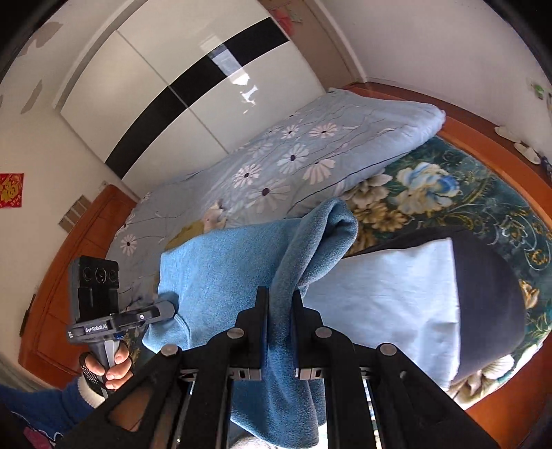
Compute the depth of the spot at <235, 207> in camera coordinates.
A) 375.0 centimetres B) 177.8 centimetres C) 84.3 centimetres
C

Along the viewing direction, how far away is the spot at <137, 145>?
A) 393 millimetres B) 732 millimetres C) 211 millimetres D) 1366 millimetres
D

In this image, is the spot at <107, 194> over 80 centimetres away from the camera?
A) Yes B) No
A

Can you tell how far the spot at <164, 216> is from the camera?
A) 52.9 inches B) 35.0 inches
A

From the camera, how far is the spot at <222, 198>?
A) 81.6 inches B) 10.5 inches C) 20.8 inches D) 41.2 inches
D

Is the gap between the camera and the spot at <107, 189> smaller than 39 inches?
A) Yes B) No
B

